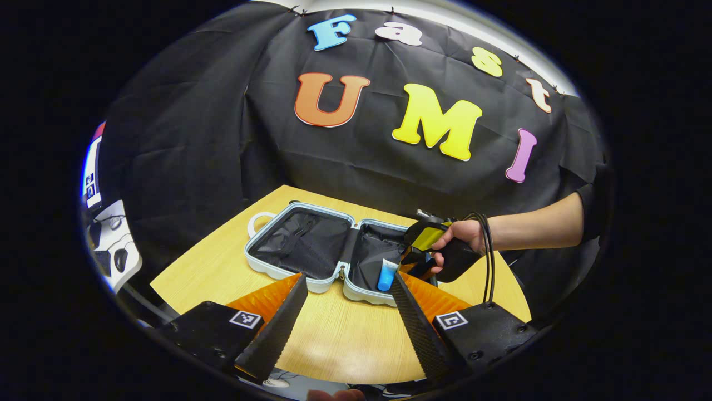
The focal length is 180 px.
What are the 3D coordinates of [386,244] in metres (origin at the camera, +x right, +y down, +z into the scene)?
(0.099, 0.150, 0.544)

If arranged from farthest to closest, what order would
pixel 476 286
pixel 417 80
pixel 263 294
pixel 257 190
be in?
pixel 257 190 → pixel 417 80 → pixel 476 286 → pixel 263 294

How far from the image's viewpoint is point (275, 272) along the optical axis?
0.308 meters

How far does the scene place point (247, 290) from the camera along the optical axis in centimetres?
28.6

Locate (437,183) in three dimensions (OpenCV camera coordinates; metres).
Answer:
(0.345, -0.092, 0.681)

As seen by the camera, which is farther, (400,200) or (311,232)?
(400,200)

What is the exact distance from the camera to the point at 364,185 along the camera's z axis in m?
0.744

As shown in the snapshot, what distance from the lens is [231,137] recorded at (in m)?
0.613

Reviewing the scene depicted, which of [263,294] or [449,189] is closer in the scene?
[263,294]

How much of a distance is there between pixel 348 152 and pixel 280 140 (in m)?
0.317

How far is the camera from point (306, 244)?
0.422 metres

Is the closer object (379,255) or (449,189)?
(379,255)

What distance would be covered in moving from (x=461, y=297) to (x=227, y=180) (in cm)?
106.9

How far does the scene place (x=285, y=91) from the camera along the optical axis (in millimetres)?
587

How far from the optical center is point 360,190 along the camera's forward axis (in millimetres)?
755

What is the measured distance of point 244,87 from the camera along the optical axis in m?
0.535

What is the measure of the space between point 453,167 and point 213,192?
108.2 centimetres

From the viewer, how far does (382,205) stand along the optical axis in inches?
30.44

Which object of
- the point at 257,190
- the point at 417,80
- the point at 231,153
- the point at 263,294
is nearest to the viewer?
the point at 263,294

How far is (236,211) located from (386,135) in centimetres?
83.5

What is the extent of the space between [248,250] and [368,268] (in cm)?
30.0

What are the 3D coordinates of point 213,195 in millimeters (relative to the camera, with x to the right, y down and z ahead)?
(-676, -41, 642)

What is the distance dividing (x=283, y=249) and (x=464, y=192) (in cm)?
73.5
